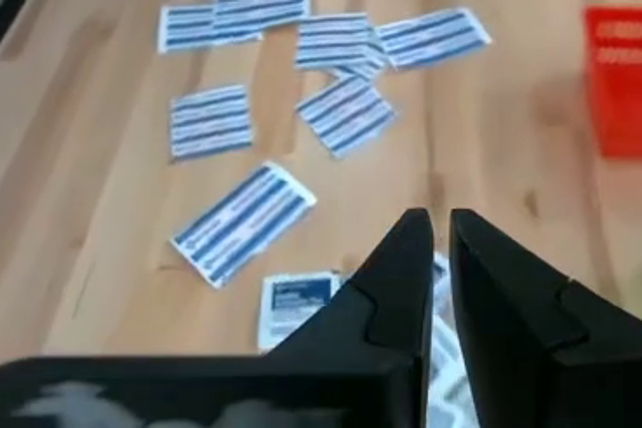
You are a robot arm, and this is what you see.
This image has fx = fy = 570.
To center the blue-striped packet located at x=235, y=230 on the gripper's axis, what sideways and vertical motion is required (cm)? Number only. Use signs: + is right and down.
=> [-12.0, 13.7]
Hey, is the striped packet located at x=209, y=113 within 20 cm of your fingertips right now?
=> Nope.
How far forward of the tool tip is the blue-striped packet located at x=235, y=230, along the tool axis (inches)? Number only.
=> 9.7
